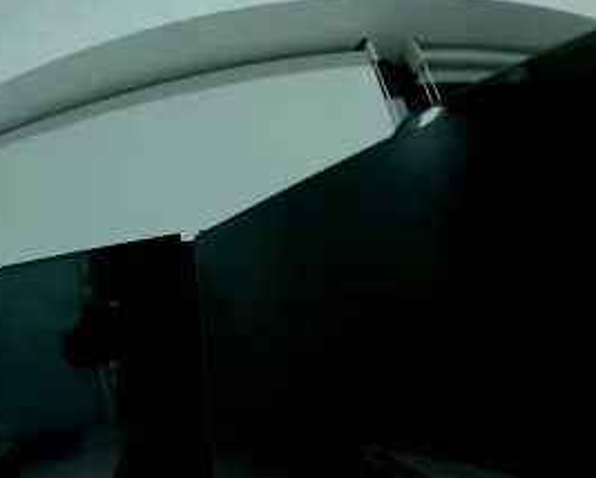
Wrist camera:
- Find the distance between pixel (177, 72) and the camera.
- I'd say 81.7 cm.
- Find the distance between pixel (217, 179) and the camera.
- I'd say 76.2 cm.
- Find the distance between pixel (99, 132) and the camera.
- I'd say 75.8 cm.
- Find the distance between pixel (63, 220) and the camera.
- I'd say 69.3 cm.
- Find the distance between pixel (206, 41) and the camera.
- I'd say 75.7 cm.
